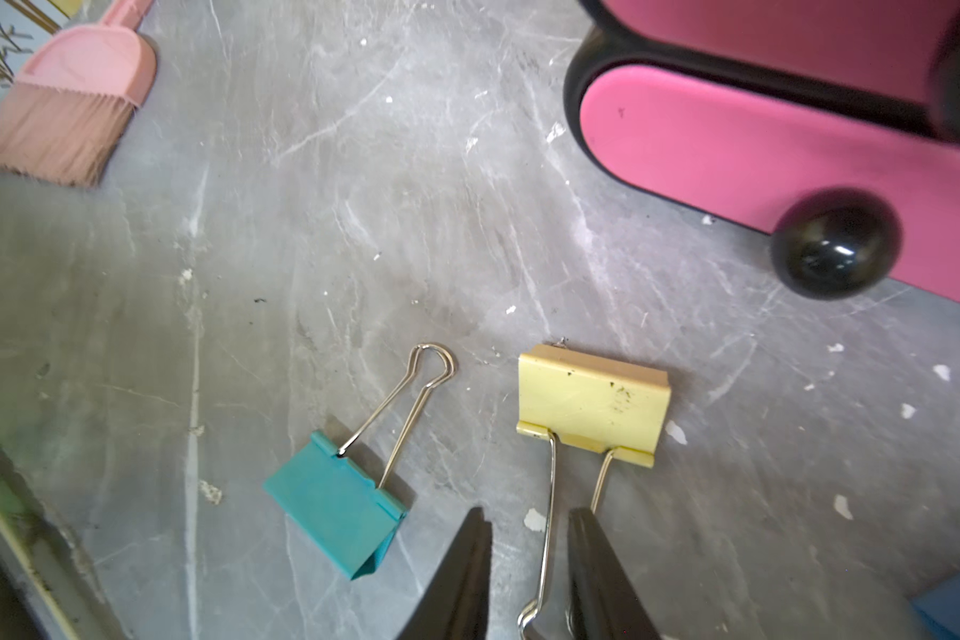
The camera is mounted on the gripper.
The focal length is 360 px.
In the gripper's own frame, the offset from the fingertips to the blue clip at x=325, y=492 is 7.7 cm left, 2.9 cm down and 3.4 cm forward.
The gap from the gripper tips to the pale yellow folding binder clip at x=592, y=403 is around 4.7 cm.
